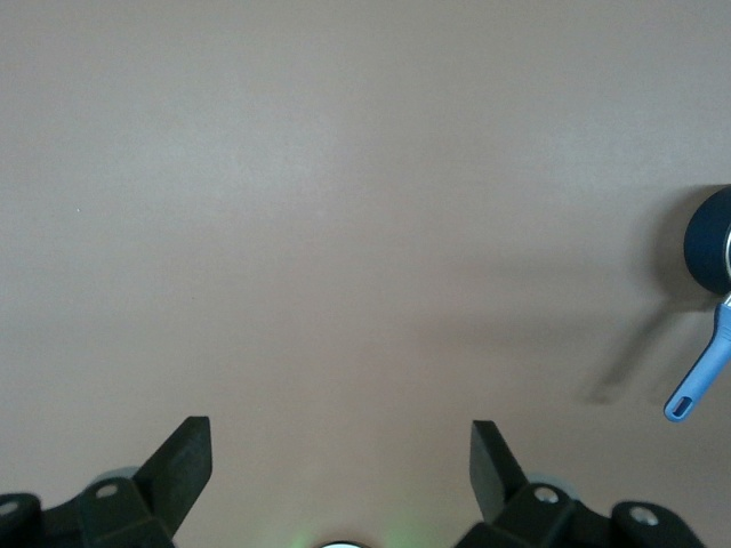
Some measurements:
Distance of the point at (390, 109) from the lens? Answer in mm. 597
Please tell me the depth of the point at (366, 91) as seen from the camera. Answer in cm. 59.4
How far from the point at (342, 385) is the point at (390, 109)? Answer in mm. 402
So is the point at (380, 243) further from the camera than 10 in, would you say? yep
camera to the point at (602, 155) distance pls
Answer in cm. 59.9
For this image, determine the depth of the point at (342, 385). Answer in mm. 666
